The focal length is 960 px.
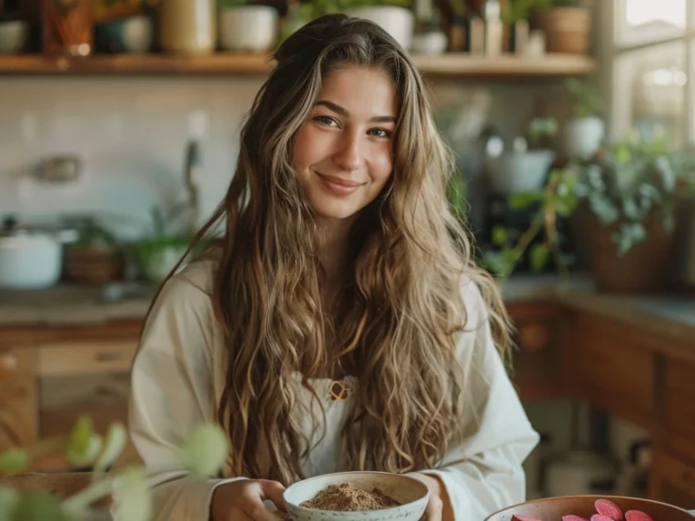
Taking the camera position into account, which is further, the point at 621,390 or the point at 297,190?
the point at 621,390

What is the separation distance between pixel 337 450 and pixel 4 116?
2206mm

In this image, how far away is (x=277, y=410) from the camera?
1.36m

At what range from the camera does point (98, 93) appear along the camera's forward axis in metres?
3.22

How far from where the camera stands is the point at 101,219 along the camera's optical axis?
10.7ft

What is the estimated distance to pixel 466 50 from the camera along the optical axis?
3.17m

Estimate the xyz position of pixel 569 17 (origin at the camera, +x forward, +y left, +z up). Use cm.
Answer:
(314, -73, 80)

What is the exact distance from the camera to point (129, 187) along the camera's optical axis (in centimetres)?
327

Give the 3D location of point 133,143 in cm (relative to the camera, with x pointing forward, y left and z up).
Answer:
(326, 73, 40)

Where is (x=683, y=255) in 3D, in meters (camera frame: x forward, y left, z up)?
(2.80, -0.98, 0.01)

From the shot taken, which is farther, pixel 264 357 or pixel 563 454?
pixel 563 454

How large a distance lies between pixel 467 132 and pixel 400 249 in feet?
6.08

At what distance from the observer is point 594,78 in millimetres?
3270

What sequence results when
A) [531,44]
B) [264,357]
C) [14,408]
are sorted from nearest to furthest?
[264,357] → [14,408] → [531,44]

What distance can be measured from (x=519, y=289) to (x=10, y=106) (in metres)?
1.76

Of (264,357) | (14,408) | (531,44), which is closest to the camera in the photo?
(264,357)

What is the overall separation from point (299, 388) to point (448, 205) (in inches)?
17.3

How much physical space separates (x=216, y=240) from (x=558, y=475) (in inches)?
75.2

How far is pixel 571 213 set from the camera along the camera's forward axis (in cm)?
330

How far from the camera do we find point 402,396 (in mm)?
1390

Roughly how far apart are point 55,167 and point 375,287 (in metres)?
2.03

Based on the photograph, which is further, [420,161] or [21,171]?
[21,171]

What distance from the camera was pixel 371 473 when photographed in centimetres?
102
